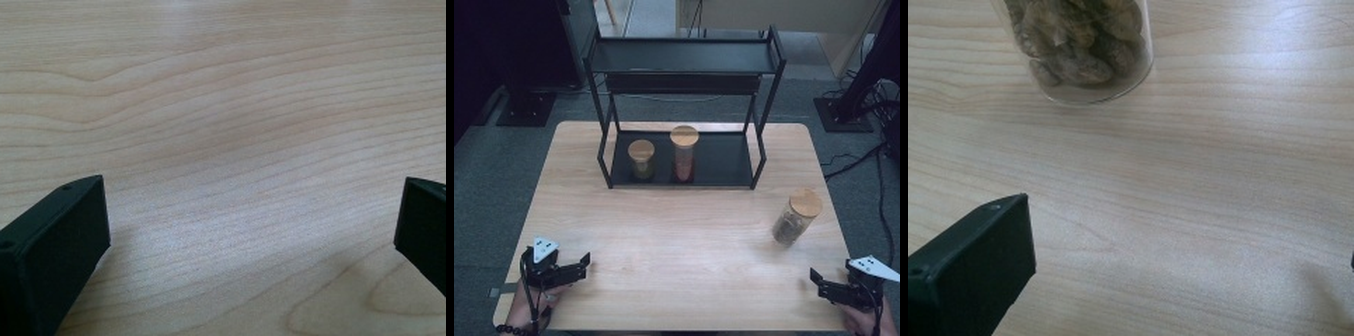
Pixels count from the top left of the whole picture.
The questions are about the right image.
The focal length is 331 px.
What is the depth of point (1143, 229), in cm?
12.2
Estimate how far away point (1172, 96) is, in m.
0.16
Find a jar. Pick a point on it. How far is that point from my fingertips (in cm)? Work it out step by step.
Where the fingertips would meet: pixel (1191, 201), depth ≈ 11.2 cm
Jar: pixel (1080, 45), depth ≈ 13.4 cm
Ahead = object depth - fingertip depth = 13.4 - 11.2 = 2.2 cm
Right of the fingertips ≈ -4.3 cm
Down from the fingertips ≈ -6.2 cm
Straight-line distance = √(ahead² + right² + down²) = √(2.2² + (-4.3)² + (-6.2)²) = 7.9 cm
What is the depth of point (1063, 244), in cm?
12.2
